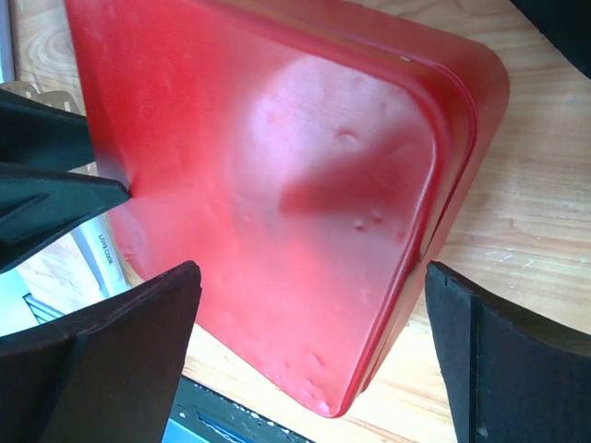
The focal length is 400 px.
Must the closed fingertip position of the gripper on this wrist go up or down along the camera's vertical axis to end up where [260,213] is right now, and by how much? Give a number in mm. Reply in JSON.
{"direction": "up", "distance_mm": 22}

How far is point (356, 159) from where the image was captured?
4.81 inches

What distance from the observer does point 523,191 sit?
165mm

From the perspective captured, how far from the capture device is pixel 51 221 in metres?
0.21

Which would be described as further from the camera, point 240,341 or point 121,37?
point 240,341

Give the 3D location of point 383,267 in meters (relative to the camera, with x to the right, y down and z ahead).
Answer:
(0.031, 0.016, 0.135)

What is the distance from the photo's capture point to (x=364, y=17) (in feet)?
0.49

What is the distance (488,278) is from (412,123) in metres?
0.12

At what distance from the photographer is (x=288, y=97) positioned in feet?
0.42

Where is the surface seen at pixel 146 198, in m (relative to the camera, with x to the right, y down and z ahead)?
(-0.077, -0.012, 0.213)

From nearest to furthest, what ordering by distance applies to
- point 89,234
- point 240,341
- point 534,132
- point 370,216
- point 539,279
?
point 370,216
point 534,132
point 539,279
point 240,341
point 89,234

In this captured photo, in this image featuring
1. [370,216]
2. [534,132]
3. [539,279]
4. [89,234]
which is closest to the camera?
[370,216]

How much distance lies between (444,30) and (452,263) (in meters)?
0.11

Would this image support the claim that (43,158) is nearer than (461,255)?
No

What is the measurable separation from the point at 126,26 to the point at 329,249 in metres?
0.12

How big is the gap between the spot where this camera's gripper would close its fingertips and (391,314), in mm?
34

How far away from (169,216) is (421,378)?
18.9cm

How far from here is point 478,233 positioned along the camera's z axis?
0.19 m

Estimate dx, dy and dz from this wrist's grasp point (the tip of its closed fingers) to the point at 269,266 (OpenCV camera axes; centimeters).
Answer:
(-1.8, 0.1, 2.7)

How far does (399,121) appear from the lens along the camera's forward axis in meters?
0.11

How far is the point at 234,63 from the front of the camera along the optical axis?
136 millimetres

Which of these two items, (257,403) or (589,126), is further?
(257,403)

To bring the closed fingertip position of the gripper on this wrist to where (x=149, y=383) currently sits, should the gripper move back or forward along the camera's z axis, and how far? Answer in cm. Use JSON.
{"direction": "back", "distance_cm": 4.0}

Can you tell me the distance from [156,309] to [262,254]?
67 millimetres

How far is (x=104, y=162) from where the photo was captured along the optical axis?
0.22 meters

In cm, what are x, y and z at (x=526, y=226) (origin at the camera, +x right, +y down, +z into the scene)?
(10.5, 0.2, 17.1)

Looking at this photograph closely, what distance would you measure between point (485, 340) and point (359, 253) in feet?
0.19
